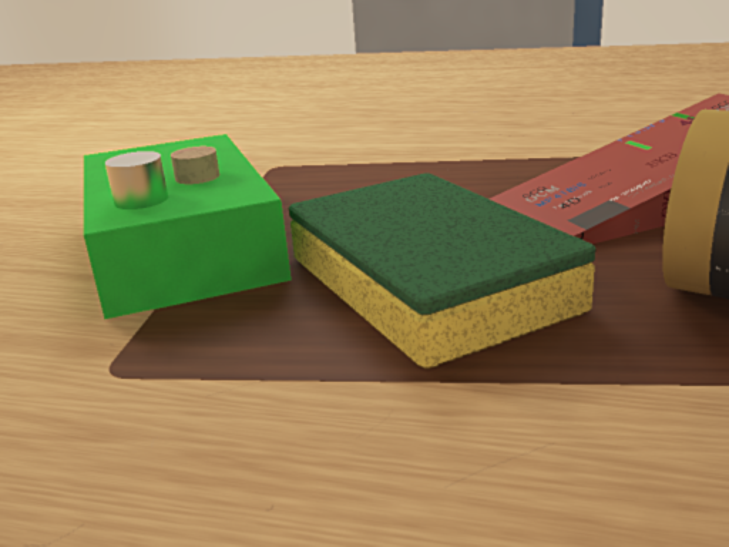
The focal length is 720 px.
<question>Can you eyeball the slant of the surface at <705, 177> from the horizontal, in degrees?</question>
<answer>57</answer>
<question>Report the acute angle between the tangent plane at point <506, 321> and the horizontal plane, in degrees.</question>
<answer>90</answer>
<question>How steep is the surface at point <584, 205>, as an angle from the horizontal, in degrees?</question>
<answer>13</answer>
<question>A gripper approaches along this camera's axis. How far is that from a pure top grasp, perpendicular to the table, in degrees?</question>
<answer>65</answer>
